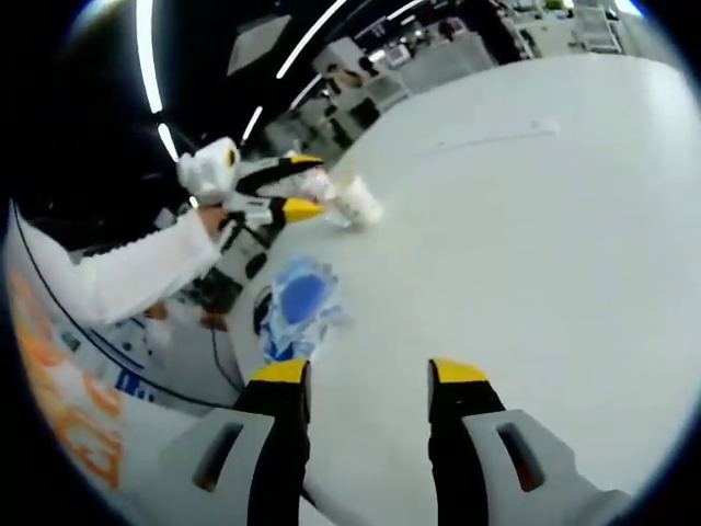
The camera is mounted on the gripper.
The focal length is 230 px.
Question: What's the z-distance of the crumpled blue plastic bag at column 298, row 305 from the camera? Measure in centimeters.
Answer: It's roughly 31.9 centimeters from the lens.

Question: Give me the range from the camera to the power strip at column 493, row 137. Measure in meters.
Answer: 0.312 meters or so.

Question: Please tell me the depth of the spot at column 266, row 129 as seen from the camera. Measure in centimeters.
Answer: Roughly 360.6 centimeters from the viewpoint.

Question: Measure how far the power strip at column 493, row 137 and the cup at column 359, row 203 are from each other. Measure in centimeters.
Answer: approx 26.1 centimeters

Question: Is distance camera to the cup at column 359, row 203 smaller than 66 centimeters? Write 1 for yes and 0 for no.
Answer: 1

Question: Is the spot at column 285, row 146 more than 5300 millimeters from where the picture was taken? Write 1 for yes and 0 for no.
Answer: 0

